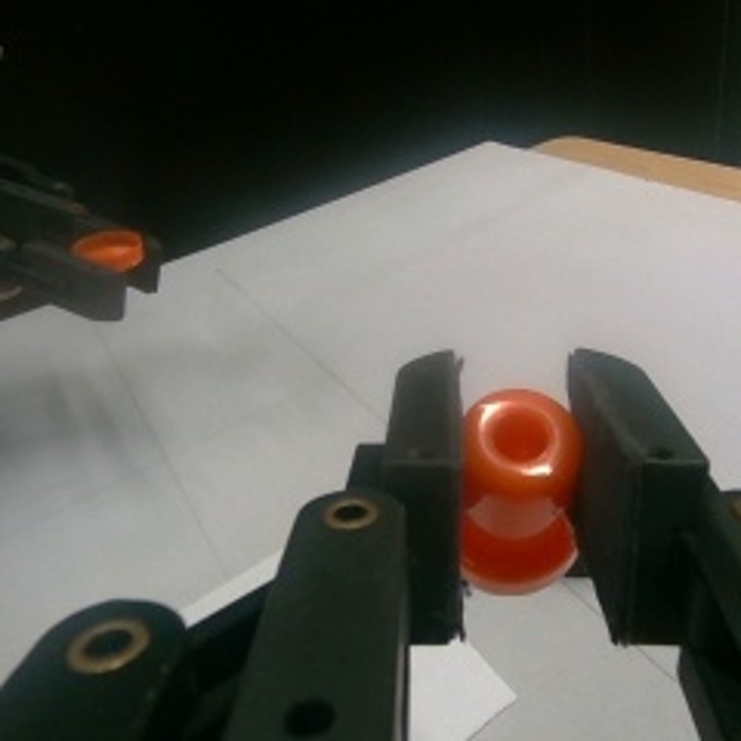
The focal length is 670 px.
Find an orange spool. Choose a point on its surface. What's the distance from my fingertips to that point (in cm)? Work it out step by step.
Where the fingertips would meet: pixel (508, 421), depth ≈ 11.2 cm
Orange spool: pixel (523, 443), depth ≈ 9.7 cm
Forward = object depth - fingertip depth = 9.7 - 11.2 = -1.5 cm
Right of the fingertips ≈ 0.1 cm
Down from the fingertips ≈ 0.2 cm
Straight-line distance = √(forward² + right² + down²) = √((-1.5)² + 0.1² + 0.2²) = 1.5 cm
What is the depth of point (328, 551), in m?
0.064
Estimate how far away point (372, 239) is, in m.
0.498
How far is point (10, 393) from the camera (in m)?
0.392
